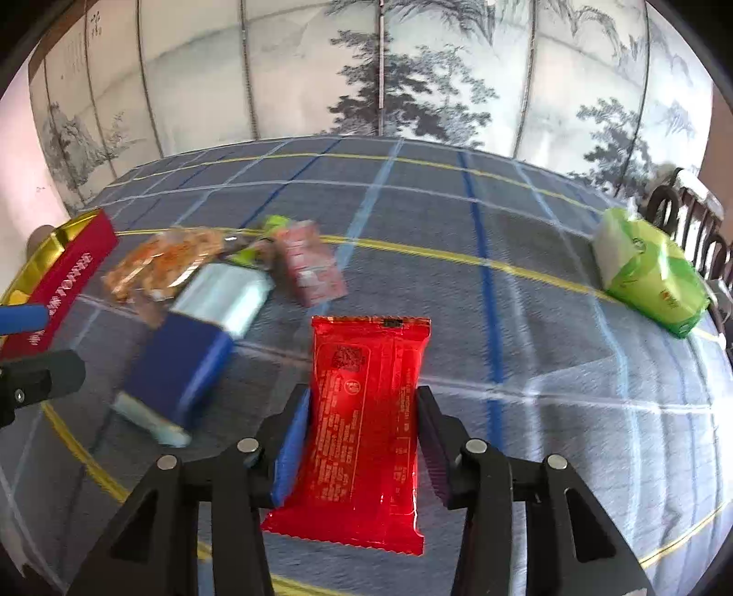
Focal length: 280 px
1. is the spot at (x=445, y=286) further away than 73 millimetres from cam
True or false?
True.
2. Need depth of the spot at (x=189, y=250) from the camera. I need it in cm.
17.8
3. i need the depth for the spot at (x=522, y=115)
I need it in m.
0.654
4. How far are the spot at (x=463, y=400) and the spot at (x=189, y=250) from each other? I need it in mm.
206
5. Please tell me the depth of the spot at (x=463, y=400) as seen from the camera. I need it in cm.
12.6
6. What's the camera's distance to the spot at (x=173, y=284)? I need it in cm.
16.3
